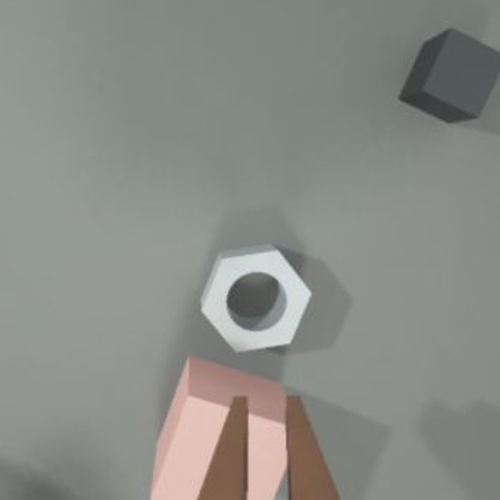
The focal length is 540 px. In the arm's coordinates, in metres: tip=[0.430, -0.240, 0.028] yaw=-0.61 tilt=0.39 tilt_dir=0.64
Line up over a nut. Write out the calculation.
Nut: pixel (266, 324)
Spot straight below the gripper: (243, 336)
Gap right in the picture ≈ 0.008 m
Gap up in the picture ≈ 0.008 m
Picture right, in the arm's axes = (cos(yaw), sin(yaw)) = (cos(-0.61), sin(-0.61)) = (0.820, -0.573)
Picture up, in the arm's axes = (-sin(yaw), cos(yaw)) = (0.573, 0.820)
Move = gap right · picture right + gap up · picture up = 0.008 · (0.820, -0.573) + 0.008 · (0.573, 0.820) = (0.011, 0.002) m
Goal = tip + move = (0.430, -0.240) + (0.011, 0.002) = (0.441, -0.238) m
Distance to move = √(0.011² + 0.002²) = 0.011 m
Lined up already (within 0.02 m)? 0.011 < 0.02, so yes
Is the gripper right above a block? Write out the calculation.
Block: pixel (203, 433)
Spot straight below the gripper: (243, 336)
Gap right in the picture ≈ -0.015 m
Gap up in the picture ≈ -0.018 m
Picture right, in the arm's axes = (cos(yaw), sin(yaw)) = (cos(-0.61), sin(-0.61)) = (0.820, -0.573)
Picture up, in the arm's axes = (-sin(yaw), cos(yaw)) = (0.573, 0.820)
Move = gap right · picture right + gap up · picture up = -0.015 · (0.820, -0.573) + (-0.018) · (0.573, 0.820) = (-0.023, -0.006) m
Goal = tip + move = (0.430, -0.240) + (-0.023, -0.006) = (0.407, -0.246) m
Distance to move = √((-0.023)² + (-0.006)²) = 0.024 m
Lined up (within 0.02 m)? 0.024 ≥ 0.02, so no
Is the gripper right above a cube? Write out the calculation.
Cube: pixel (452, 77)
Spot straight below the gripper: (243, 336)
Gap right in the picture ≈ 0.067 m
Gap up in the picture ≈ 0.088 m
Picture right, in the arm's axes = (cos(yaw), sin(yaw)) = (cos(-0.61), sin(-0.61)) = (0.820, -0.573)
Picture up, in the arm's axes = (-sin(yaw), cos(yaw)) = (0.573, 0.820)
Move = gap right · picture right + gap up · picture up = 0.067 · (0.820, -0.573) + 0.088 · (0.573, 0.820) = (0.105, 0.034) m
Goal = tip + move = (0.430, -0.240) + (0.105, 0.034) = (0.535, -0.206) m
Distance to move = √(0.105² + 0.034²) = 0.110 m
Lined up (within 0.02 m)? 0.110 ≥ 0.02, so no
